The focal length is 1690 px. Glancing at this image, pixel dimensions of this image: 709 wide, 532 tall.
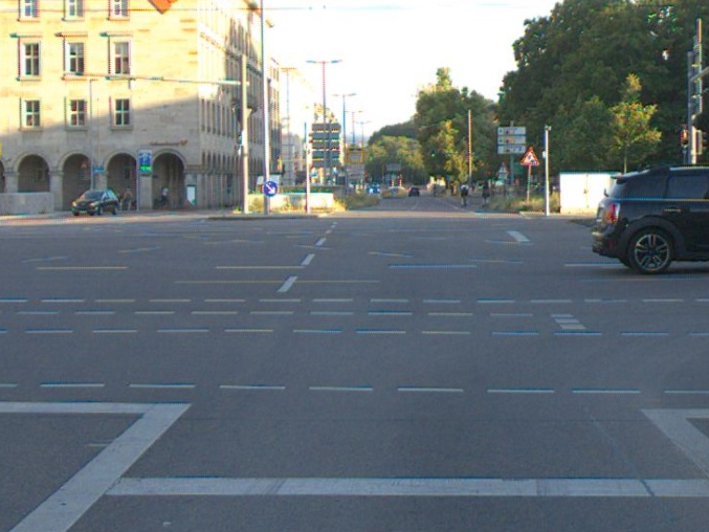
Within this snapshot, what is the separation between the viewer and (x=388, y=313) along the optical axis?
19852mm

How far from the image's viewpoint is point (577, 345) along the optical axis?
16557 millimetres

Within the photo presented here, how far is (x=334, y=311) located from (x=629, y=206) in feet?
24.3

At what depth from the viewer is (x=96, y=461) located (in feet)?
32.1

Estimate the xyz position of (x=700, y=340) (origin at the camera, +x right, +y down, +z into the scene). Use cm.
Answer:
(347, 72, 1688)

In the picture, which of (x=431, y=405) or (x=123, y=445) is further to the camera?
(x=431, y=405)

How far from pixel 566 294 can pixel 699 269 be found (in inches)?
181

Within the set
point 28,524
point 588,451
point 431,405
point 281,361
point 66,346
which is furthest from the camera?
point 66,346

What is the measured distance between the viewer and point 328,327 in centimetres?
1800

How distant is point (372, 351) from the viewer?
16.0 meters

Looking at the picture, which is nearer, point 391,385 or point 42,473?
point 42,473

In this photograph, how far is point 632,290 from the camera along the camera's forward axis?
74.8ft

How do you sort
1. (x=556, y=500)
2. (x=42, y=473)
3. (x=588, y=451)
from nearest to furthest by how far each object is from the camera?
(x=556, y=500) → (x=42, y=473) → (x=588, y=451)

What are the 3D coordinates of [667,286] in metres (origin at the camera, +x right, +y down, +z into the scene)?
(4.38, 0.27, 23.50)

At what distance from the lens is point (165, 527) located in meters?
7.96

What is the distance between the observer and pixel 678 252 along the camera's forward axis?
2578 centimetres

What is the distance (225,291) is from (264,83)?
42.1m

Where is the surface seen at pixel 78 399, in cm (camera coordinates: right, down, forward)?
(-202, 92, 1252)

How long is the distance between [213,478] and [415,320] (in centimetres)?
949

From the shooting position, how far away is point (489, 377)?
14.0 m

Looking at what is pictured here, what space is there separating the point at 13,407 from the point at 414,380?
3374mm

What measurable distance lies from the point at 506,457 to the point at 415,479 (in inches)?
38.6

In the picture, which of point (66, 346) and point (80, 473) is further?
point (66, 346)
